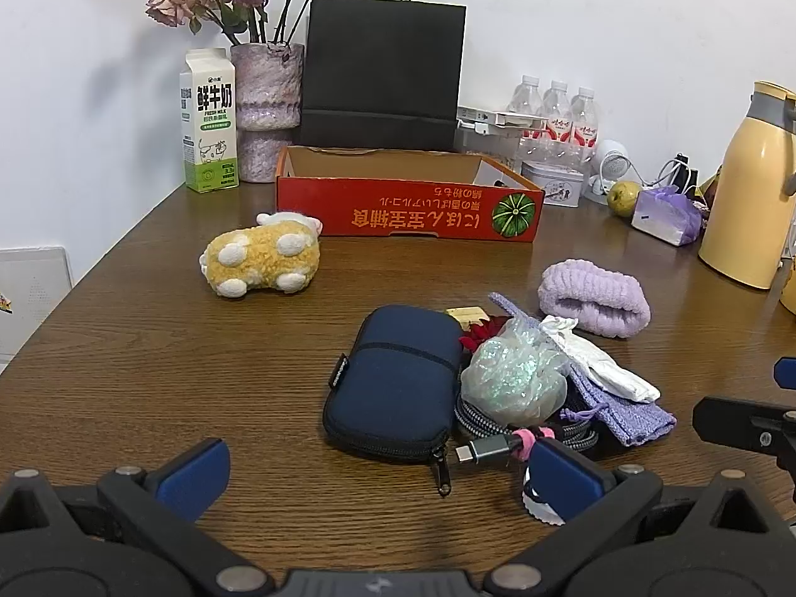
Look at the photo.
### How wide does the navy pouch measure in inches?
roughly 2.9 inches

### The black paper bag or the navy pouch, farther from camera?
the black paper bag

### Determine the distance from the navy pouch at column 391, row 399 to the milk carton at column 206, row 84. I need it in inches.
roughly 23.9 inches

